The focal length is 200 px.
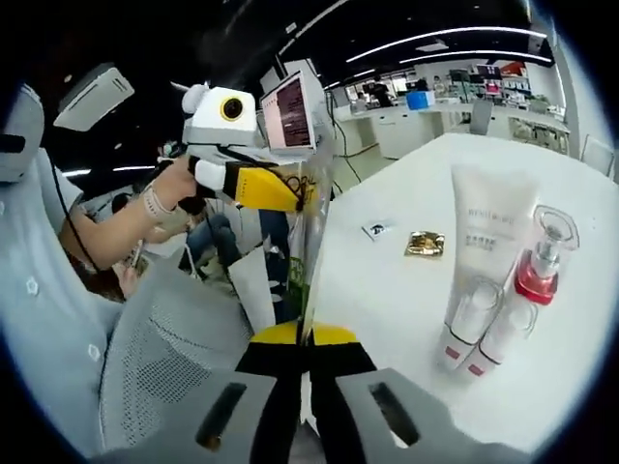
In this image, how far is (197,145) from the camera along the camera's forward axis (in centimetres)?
16.7

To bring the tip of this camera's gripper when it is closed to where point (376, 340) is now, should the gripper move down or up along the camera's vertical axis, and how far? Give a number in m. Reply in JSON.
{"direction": "down", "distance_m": 0.069}

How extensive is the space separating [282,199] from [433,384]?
22.0 cm

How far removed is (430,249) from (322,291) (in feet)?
0.599

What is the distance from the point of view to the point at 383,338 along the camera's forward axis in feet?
0.651

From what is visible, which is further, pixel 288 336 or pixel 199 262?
pixel 199 262

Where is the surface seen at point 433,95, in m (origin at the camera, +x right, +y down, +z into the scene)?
(1.792, -1.941, 1.987)

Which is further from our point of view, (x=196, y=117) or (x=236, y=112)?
(x=236, y=112)

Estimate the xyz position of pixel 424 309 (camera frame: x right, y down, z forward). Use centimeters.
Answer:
(14.0, 9.4, 20.3)

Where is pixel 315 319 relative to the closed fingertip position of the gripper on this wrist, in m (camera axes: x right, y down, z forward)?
(0.000, 0.064, 0.131)

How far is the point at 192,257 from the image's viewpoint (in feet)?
4.170

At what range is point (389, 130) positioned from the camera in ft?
8.001

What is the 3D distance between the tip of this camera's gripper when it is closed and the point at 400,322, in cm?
13.6

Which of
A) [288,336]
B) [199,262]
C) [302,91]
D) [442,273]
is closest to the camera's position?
[288,336]

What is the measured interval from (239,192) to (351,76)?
19.627 ft

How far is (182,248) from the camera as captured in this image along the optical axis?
47.58 inches

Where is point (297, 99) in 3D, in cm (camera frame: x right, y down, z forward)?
(-2.6, -34.6, 45.0)

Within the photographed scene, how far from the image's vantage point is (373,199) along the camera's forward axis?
0.474 metres

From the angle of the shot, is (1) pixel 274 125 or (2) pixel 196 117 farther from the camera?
(1) pixel 274 125

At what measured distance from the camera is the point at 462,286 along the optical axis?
0.373 feet

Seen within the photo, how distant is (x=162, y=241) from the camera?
1171 mm

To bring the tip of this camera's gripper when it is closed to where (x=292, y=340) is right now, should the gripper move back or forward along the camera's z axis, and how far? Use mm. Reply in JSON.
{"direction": "back", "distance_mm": 40}

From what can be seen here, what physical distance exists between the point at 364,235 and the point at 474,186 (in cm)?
29.0

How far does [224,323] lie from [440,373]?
0.306 m

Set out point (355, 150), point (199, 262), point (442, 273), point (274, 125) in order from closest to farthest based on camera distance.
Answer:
point (442, 273) < point (274, 125) < point (199, 262) < point (355, 150)

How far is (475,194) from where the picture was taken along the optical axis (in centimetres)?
8.7

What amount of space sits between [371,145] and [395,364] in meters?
3.949
